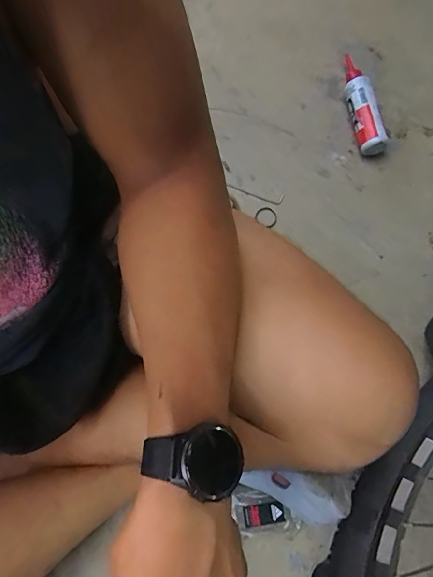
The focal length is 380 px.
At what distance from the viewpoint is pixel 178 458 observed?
23.5cm

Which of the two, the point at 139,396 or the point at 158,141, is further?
the point at 139,396

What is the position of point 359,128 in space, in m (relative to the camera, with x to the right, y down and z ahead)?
(0.225, -0.253, 0.603)

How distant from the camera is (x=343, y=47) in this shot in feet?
2.12

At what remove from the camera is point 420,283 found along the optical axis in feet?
1.88

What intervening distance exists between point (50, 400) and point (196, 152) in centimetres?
26.5

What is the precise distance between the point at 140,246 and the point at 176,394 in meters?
0.11

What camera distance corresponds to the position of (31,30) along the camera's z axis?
8.61 inches

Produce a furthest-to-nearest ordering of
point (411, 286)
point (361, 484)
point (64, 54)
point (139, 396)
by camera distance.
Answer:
1. point (411, 286)
2. point (361, 484)
3. point (139, 396)
4. point (64, 54)

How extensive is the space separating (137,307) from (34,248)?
10.0cm

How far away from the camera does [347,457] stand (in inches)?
11.81

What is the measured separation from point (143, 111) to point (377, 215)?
17.73 inches

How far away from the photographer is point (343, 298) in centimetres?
33.7

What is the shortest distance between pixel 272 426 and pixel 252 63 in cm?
78.2

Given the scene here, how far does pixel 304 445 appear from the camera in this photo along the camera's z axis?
302mm

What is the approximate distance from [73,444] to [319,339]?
0.30 meters

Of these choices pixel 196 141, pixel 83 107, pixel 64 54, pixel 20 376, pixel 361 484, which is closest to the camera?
pixel 64 54

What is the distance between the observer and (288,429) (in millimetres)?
300

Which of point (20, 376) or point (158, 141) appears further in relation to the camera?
point (20, 376)

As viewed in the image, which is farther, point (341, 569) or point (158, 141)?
point (341, 569)

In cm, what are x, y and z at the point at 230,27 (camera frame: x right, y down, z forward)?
(3.0, -56.0, 82.2)

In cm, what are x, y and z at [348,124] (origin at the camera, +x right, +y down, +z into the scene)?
(21.1, -26.2, 61.2)

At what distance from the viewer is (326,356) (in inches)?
12.10
